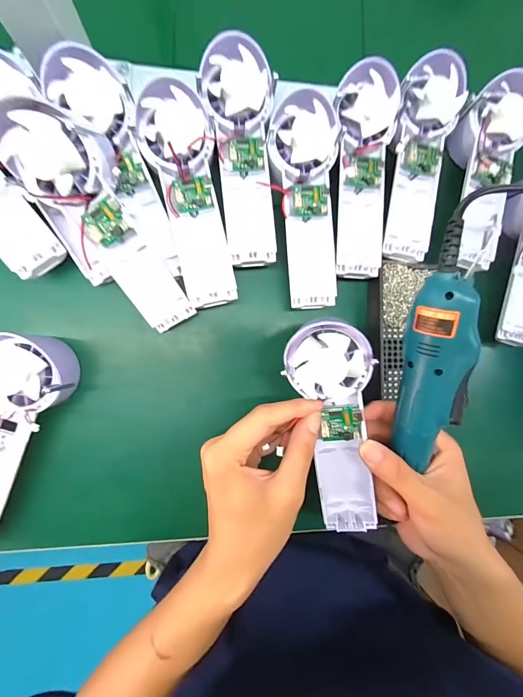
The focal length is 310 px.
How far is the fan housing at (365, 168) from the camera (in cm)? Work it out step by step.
Opposite edges: (366, 57), (366, 279)
True size ~ 19.9 cm
Size in pixels = 279 - 57 = 222 px
Depth = focal length * true size / size in pixels = 310 * 19.9 / 222 = 27.8 cm
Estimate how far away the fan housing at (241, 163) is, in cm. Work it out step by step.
Opposite edges: (227, 30), (265, 266)
True size ~ 20.0 cm
Size in pixels = sqrt((265 - 227)**2 + (266 - 30)**2) = 239 px
Depth = focal length * true size / size in pixels = 310 * 20.0 / 239 = 25.9 cm
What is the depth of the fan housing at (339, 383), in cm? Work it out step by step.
Opposite edges: (328, 319), (331, 531)
True size ~ 16.4 cm
Size in pixels = sqrt((331 - 328)**2 + (531 - 319)**2) = 212 px
Depth = focal length * true size / size in pixels = 310 * 16.4 / 212 = 24.0 cm
